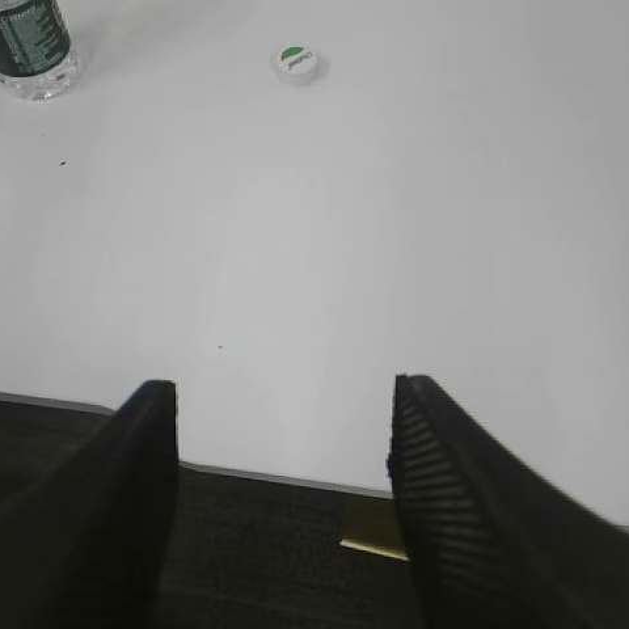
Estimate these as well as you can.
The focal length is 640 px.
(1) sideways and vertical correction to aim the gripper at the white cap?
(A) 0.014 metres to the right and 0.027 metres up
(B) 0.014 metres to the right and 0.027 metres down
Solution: A
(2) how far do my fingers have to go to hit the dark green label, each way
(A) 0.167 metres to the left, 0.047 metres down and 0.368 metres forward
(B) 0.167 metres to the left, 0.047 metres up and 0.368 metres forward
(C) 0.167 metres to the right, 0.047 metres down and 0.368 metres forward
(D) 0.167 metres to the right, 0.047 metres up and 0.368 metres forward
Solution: B
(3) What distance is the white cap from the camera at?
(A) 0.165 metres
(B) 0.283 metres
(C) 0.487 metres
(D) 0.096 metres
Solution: C
